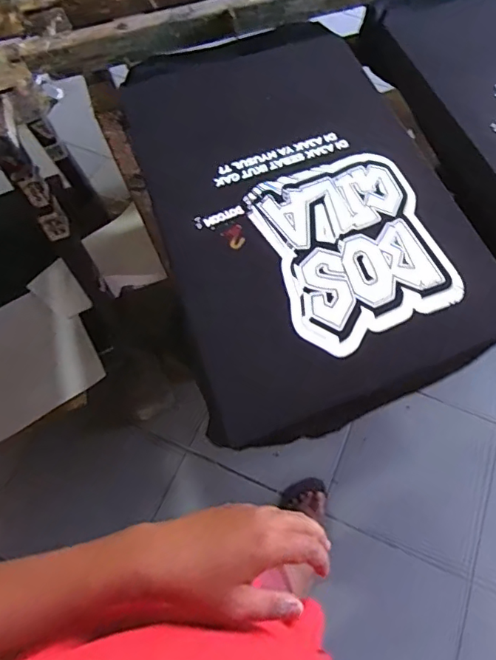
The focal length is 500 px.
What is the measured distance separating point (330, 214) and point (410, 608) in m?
1.095

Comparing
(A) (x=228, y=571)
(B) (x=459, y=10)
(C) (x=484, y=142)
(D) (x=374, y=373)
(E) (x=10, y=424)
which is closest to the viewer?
(A) (x=228, y=571)

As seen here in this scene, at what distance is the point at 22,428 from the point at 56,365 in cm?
15.1

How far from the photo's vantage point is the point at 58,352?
1328 mm

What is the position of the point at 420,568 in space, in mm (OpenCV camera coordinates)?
(447, 584, 1355)

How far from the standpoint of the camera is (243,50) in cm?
83.6

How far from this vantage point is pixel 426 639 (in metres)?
1.305

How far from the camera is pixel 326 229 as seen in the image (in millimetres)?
667

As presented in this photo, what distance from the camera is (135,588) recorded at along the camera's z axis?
0.410m

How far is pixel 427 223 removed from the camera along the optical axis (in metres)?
0.657

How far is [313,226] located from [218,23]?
0.436 m

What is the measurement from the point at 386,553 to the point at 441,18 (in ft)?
4.155

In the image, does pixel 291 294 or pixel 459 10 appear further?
pixel 459 10

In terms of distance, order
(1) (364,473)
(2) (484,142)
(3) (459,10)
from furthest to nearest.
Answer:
1. (1) (364,473)
2. (3) (459,10)
3. (2) (484,142)

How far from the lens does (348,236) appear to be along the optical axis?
66.1 centimetres

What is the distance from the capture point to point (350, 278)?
640mm

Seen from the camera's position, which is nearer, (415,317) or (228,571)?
(228,571)

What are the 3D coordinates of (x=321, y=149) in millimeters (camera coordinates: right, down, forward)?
(113, -275, 717)

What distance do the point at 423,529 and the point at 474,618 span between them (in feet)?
0.687

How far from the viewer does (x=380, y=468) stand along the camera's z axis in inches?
56.38

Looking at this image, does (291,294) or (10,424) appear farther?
(10,424)

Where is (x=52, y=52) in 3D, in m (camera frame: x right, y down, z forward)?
(-0.313, -0.451, 0.784)

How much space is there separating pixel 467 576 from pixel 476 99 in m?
1.157
